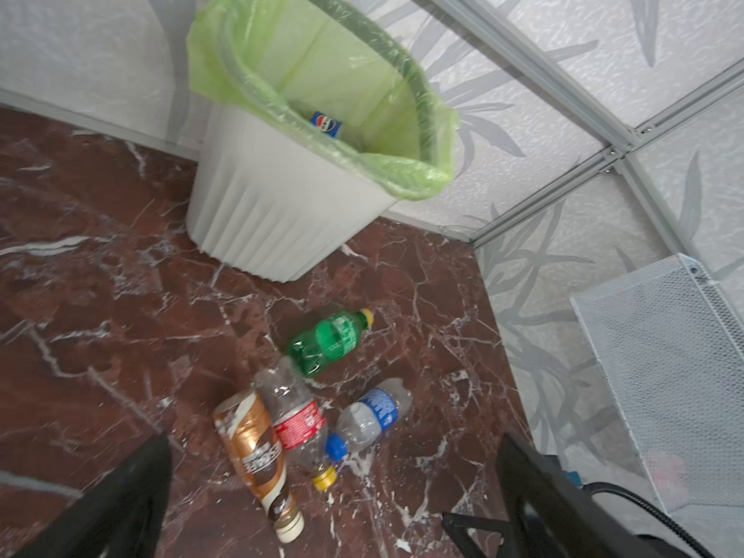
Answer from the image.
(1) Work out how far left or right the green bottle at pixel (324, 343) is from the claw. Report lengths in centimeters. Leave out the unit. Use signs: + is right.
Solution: -1.0
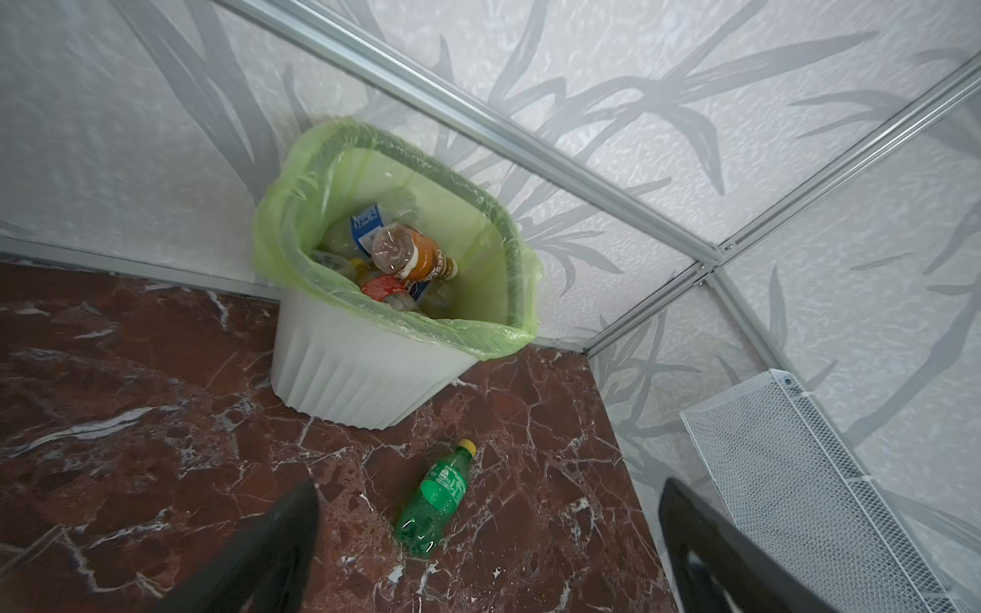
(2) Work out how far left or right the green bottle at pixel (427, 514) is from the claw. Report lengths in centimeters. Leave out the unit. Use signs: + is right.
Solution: -7.8
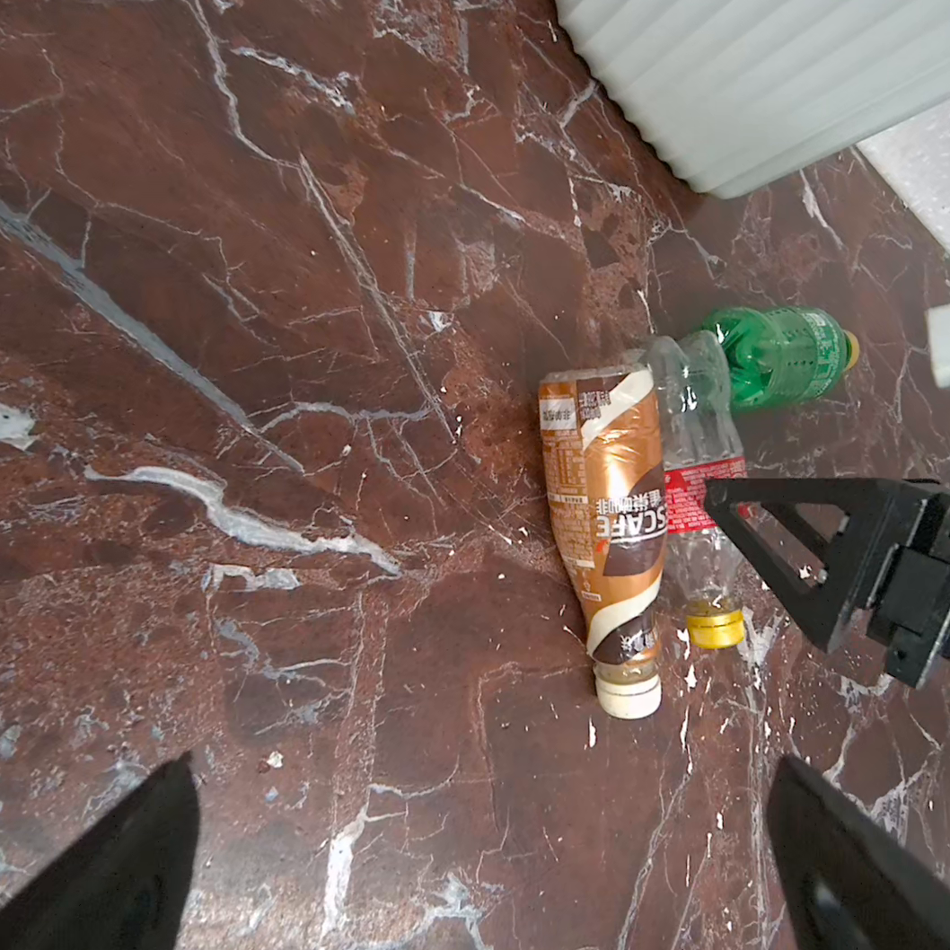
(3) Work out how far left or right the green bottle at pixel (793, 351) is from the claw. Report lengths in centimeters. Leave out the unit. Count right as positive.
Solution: 19.1
